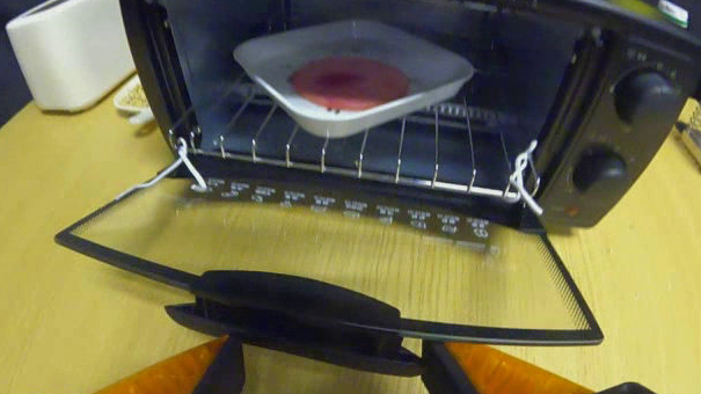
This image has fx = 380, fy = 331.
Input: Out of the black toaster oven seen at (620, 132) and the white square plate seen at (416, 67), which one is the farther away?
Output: The farther one is the white square plate.
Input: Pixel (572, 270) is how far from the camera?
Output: 24.7 centimetres from the camera.
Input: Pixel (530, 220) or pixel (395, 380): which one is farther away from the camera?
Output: Pixel (530, 220) is further away.
